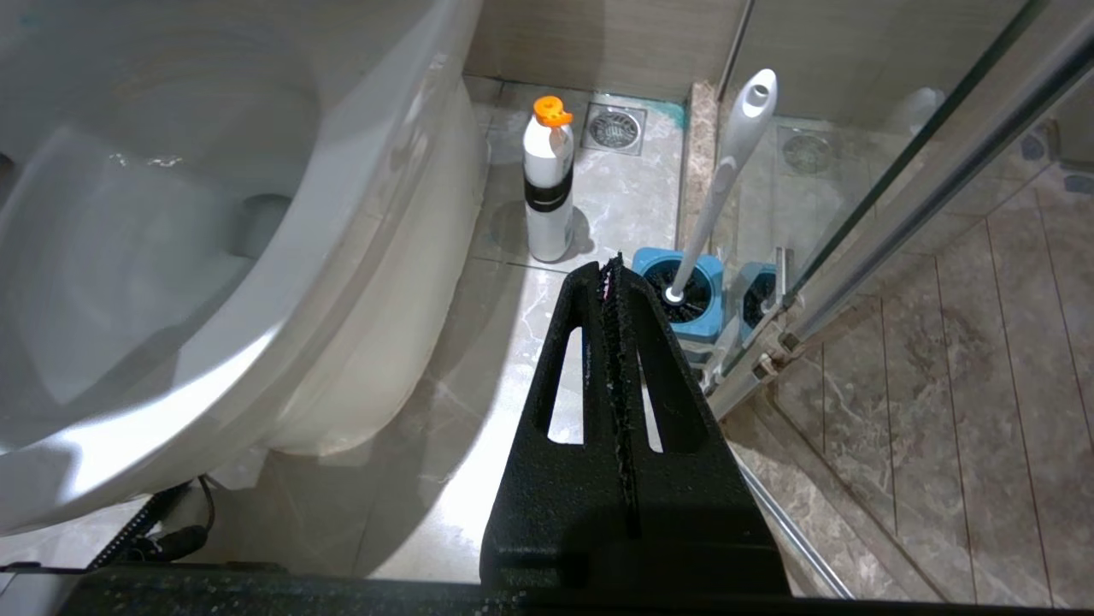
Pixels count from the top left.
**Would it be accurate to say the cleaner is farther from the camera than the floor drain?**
No

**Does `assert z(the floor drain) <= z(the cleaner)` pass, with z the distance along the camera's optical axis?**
No

